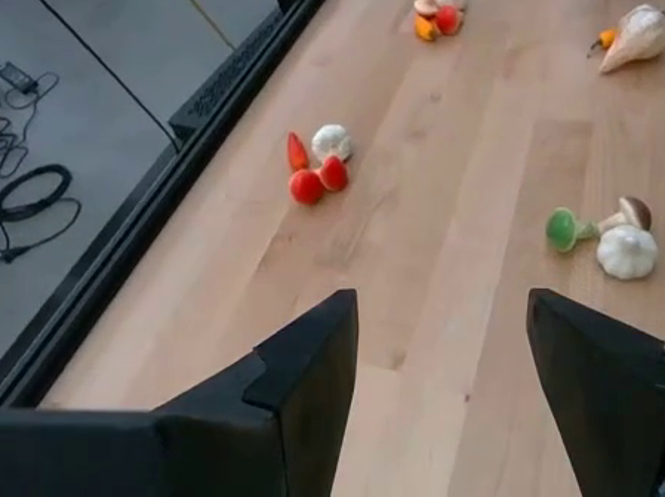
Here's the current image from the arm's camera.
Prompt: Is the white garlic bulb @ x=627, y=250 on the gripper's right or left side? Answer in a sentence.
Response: Relative to the gripper, the white garlic bulb @ x=627, y=250 is on the right.

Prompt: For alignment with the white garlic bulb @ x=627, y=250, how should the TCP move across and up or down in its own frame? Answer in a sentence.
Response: Aligning the claw with the white garlic bulb @ x=627, y=250 in the gripper frame takes 13.6 centimeters right and 5.9 centimeters down.

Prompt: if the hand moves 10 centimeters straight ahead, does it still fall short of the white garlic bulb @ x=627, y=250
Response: Yes

